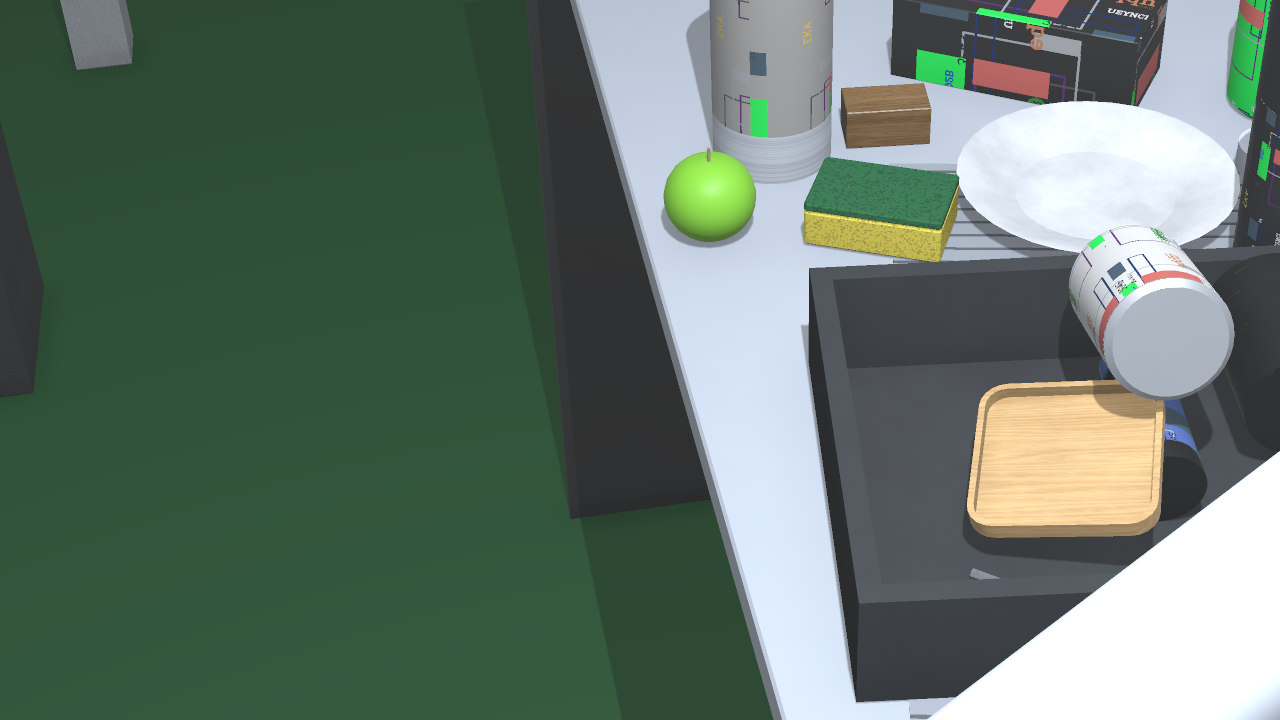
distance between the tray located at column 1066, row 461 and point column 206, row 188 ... 7.5 ft
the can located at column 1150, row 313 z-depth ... 4.0 ft
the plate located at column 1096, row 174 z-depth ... 5.1 ft
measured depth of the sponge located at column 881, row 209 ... 4.8 ft
